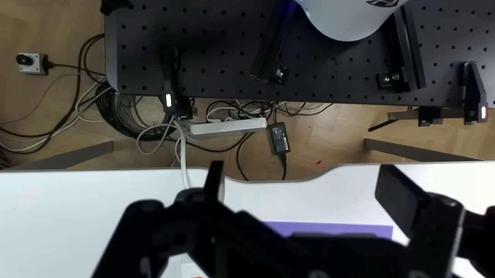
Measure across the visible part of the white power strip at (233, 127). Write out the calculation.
Real size ≈ 30.5 cm
Endpoints: (191, 131), (267, 124)
Size in pixels = √((267 - 191)² + (131 - 124)²) = 76 px
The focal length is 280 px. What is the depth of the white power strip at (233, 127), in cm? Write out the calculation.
Distance = focal length × real size / size in pixels = 280 × 30.5 / 76 = 112.4 cm
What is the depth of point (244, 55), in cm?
45.1
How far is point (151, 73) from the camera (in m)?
0.445
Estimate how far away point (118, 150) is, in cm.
116.9
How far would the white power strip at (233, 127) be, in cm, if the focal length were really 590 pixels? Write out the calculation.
Distance = focal length × real size / size in pixels = 590 × 30.5 / 76 = 236.8 cm
